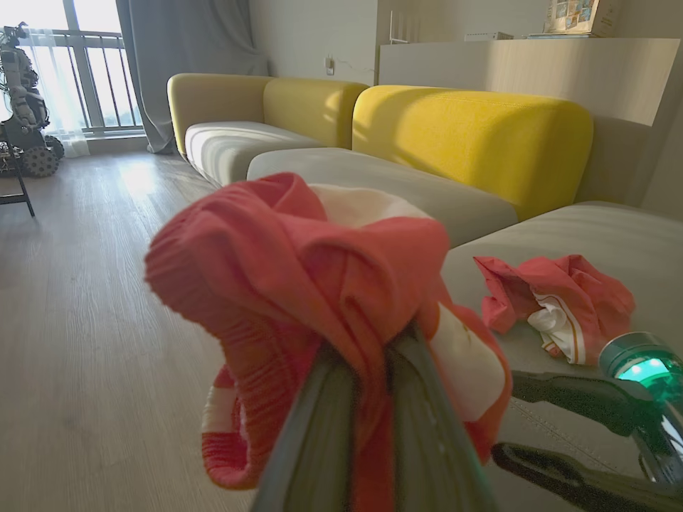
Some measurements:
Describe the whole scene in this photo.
A gripper holds up a bunched reddish-pink and white piece of clothing in a bright room with a wood-look floor. Behind it is a long sofa with a yellow back and pale seats, with another crumpled piece of clothing lying on it. A grey curtain hangs by a window in the background, and some dark equipment stands at the left.
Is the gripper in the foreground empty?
No, it is holding a piece of cloth.
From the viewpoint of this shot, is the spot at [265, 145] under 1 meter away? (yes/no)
no
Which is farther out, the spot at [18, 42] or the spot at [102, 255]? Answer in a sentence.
Of the spot at [18, 42] and the spot at [102, 255], the more remote from the camera is the spot at [18, 42].
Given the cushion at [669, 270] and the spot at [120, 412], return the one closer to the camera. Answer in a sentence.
Of the cushion at [669, 270] and the spot at [120, 412], the camera is closer to the cushion at [669, 270].
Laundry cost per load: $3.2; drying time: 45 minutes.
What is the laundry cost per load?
The laundry cost per load is $3.2.
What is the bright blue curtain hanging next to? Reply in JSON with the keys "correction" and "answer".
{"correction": "The curtain is grey, not bright blue.", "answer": "It hangs next to the window."}
